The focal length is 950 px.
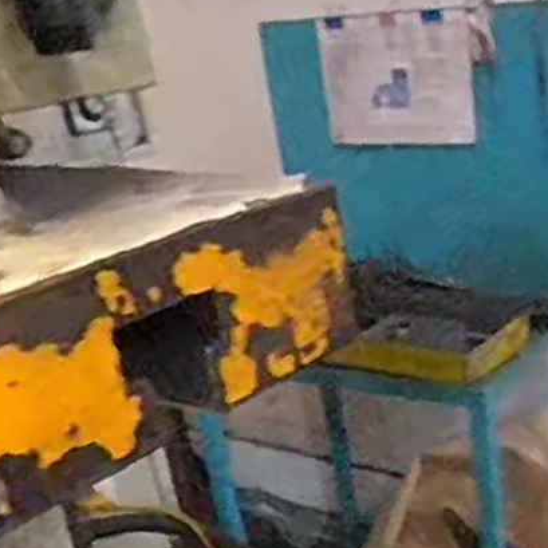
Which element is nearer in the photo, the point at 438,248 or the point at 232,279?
the point at 232,279

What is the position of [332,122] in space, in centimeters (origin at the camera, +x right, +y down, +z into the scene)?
(11.3, -27.2, 181.3)

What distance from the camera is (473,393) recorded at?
138.8 centimetres

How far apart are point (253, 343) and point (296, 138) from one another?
158.9cm

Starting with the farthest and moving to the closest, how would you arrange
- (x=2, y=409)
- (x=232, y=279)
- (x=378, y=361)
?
(x=378, y=361), (x=232, y=279), (x=2, y=409)

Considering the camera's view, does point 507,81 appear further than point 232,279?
Yes

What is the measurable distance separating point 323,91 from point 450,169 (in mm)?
276

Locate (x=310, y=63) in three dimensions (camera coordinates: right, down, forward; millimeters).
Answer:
(71, -366, 1776)

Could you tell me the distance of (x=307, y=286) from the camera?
0.344 m

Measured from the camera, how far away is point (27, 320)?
0.866 ft

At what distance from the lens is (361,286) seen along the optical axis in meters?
1.699

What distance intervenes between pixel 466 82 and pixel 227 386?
1351 mm

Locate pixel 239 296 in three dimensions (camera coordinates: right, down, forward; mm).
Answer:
(-11, 8, 319)

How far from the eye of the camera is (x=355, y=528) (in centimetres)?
243.0

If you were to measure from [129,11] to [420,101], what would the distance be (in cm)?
115.4

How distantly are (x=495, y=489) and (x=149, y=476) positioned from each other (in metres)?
0.589

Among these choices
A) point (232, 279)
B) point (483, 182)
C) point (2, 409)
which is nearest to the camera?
point (2, 409)

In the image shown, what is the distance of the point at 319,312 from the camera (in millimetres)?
349

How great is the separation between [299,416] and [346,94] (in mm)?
1059

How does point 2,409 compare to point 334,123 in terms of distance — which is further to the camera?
point 334,123

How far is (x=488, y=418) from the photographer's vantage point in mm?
1417

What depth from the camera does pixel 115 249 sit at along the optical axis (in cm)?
28.5

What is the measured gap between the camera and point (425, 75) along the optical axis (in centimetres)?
164.2
